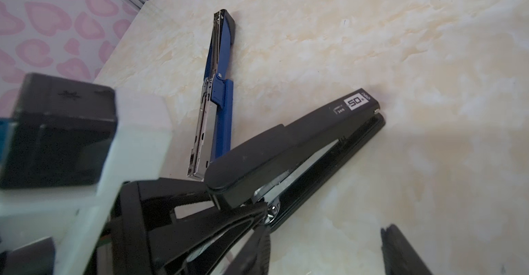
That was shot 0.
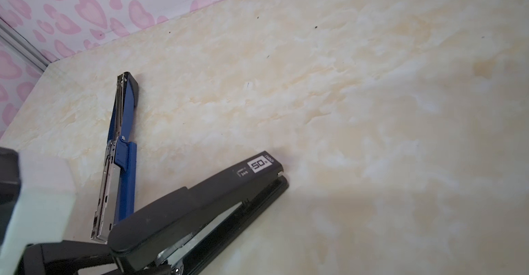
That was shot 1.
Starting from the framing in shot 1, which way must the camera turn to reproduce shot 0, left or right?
left
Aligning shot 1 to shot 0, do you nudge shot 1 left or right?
right
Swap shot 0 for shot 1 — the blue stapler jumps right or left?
left
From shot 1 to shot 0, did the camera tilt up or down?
down
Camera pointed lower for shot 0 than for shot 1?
yes
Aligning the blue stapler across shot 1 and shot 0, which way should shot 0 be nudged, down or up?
down
